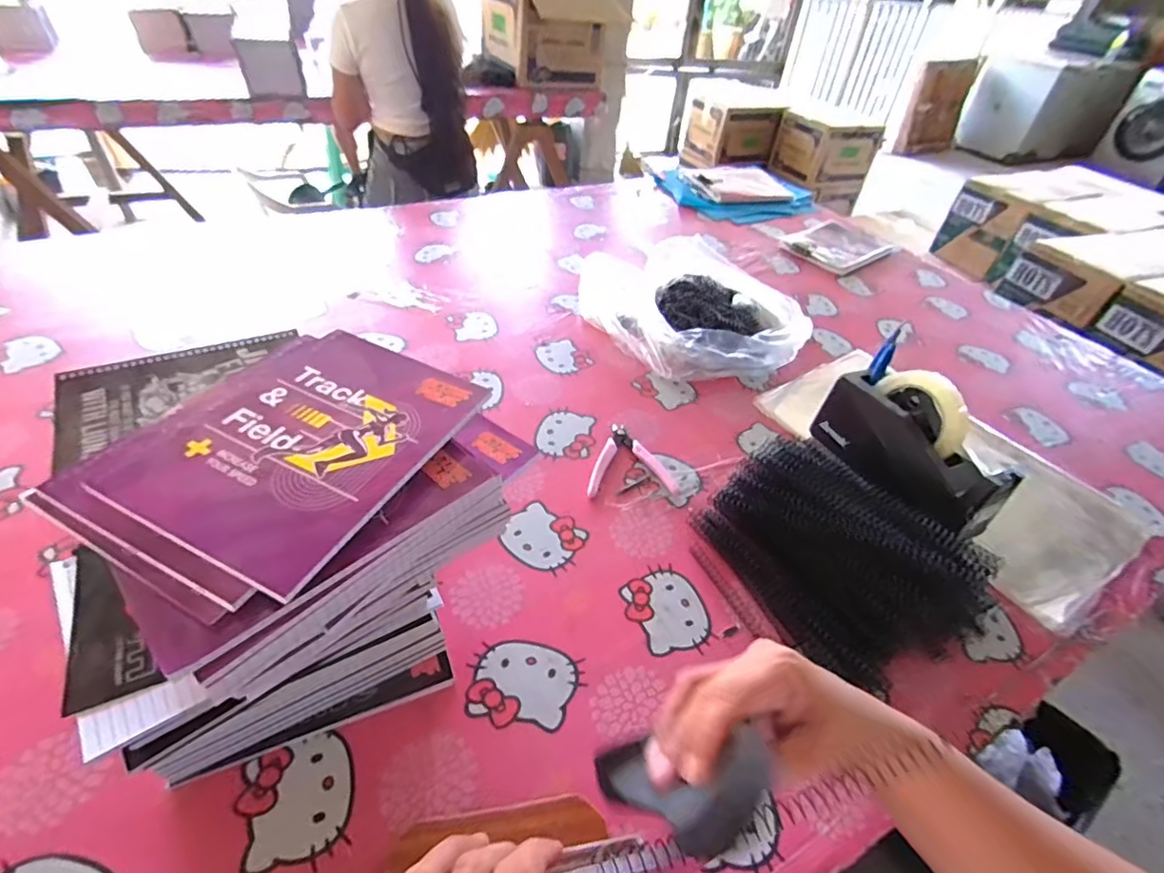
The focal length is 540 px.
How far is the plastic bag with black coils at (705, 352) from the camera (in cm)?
87.0
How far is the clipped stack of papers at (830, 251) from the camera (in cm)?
115.8
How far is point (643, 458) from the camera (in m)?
0.632
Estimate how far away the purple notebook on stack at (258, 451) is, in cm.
36.1
